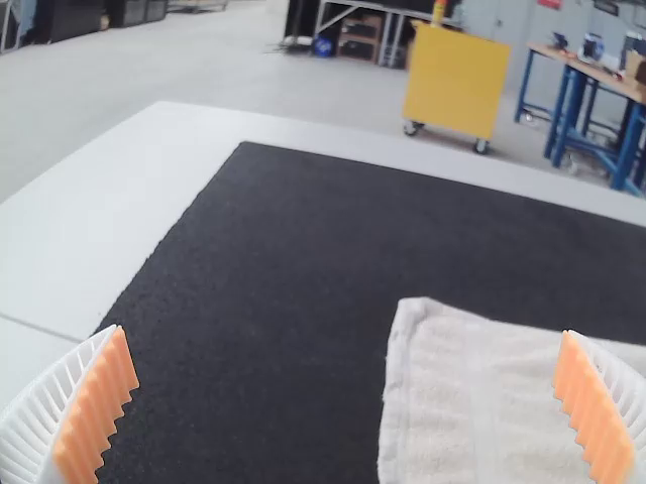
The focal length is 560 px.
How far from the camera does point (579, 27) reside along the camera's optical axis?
619.0 cm

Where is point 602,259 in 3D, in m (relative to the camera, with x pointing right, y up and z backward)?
(0.358, -0.011, -0.712)

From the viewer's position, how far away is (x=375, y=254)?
60.7 centimetres

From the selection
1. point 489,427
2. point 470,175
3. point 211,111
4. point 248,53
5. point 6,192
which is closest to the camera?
point 489,427

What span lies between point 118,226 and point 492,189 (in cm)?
58.8

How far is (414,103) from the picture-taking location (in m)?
3.709

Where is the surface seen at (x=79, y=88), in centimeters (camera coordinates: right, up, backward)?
(-212.7, 129.7, -374.4)

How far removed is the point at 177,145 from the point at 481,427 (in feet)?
2.085

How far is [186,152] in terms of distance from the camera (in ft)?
2.607

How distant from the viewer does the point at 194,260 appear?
529mm

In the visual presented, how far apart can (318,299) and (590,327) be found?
29.2 centimetres

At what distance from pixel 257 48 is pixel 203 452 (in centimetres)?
625.1

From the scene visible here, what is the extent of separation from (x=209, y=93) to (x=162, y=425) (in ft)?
12.970

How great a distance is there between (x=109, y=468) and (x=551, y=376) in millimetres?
365

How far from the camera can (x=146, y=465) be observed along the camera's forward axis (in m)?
0.301

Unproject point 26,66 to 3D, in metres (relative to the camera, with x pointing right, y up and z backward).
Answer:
(-3.209, 1.859, -4.344)

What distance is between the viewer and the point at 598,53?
14.622 ft

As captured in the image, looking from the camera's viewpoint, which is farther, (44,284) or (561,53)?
(561,53)

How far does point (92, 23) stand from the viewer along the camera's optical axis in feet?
18.270

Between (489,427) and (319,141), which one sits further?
(319,141)

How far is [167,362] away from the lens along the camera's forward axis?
39.1 cm

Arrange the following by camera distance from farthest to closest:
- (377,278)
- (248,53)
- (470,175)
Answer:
1. (248,53)
2. (470,175)
3. (377,278)

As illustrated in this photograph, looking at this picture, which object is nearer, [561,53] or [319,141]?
[319,141]
